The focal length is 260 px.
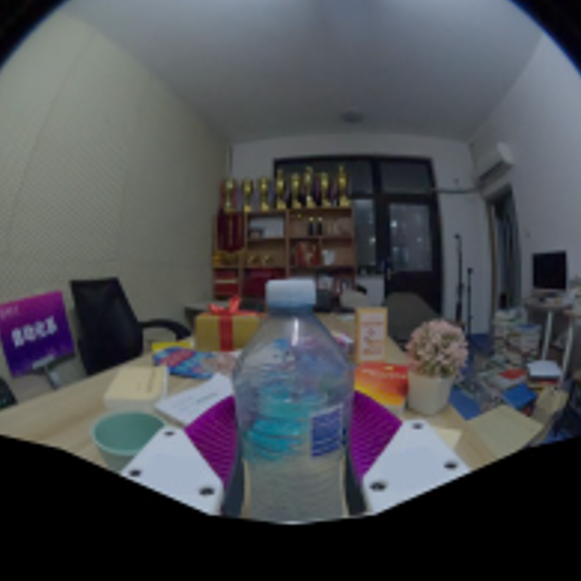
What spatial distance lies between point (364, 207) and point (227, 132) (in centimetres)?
223.9

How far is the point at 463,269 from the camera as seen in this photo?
120.84 inches

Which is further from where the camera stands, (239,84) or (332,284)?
(332,284)

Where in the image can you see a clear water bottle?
(296, 409)

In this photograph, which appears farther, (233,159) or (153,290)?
(233,159)

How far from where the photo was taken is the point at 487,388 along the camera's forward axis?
4.571 ft

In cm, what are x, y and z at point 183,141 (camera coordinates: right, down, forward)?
(-122.1, -168.1, 240.9)

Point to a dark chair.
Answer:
(102, 320)

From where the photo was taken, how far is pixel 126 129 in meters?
1.541

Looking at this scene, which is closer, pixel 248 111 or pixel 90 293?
pixel 90 293

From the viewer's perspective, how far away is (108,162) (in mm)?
1468

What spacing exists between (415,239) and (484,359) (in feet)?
6.254

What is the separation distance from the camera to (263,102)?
2.504 meters

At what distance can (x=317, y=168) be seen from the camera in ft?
11.155

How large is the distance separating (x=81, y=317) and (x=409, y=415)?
1.573 metres

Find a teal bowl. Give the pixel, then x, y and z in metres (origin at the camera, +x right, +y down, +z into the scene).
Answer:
[126, 433], at (-0.162, 0.142, 0.187)

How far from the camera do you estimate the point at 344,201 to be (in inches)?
125.43

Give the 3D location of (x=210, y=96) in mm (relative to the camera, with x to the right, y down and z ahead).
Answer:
(-936, -2222, 2256)

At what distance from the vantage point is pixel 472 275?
3.046m

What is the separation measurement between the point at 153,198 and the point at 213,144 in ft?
4.923

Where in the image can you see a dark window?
[406, 230]
